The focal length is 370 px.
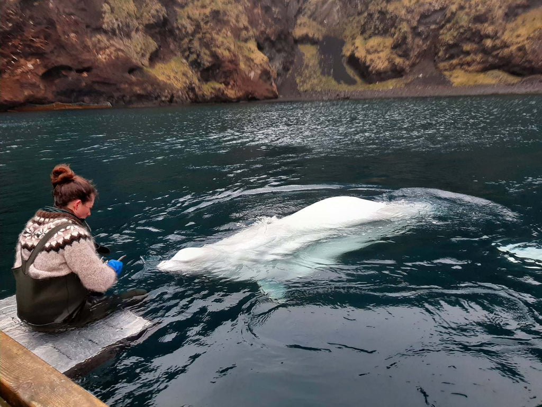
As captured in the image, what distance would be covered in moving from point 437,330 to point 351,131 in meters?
18.3

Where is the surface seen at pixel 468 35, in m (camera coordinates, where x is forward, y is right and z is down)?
(64.19, 34.22, -29.09)

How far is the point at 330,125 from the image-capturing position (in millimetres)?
24969

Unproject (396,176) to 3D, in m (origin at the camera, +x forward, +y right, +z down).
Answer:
(10.91, 3.70, -0.79)

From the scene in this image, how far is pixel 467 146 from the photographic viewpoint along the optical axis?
15.0 m

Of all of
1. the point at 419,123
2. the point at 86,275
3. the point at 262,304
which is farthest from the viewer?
the point at 419,123

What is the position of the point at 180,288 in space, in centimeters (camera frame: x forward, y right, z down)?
(515, -126, 117)

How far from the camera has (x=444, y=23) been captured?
67.1m

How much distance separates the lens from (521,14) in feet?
197

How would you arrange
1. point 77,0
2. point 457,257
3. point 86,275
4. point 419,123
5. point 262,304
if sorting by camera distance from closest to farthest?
point 86,275, point 262,304, point 457,257, point 419,123, point 77,0

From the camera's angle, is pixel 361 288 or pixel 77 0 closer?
pixel 361 288

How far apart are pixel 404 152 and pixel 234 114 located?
2578 centimetres

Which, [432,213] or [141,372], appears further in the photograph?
[432,213]

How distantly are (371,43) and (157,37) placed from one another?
4031cm

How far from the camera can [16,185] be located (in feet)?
37.1

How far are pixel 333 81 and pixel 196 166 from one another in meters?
64.7

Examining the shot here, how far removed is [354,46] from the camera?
74.4 m

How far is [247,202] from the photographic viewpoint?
350 inches

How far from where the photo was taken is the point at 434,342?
3.95 m

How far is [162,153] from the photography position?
16531 mm

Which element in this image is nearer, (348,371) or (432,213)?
(348,371)

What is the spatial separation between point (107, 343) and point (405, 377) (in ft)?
9.75

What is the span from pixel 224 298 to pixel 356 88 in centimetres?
7118
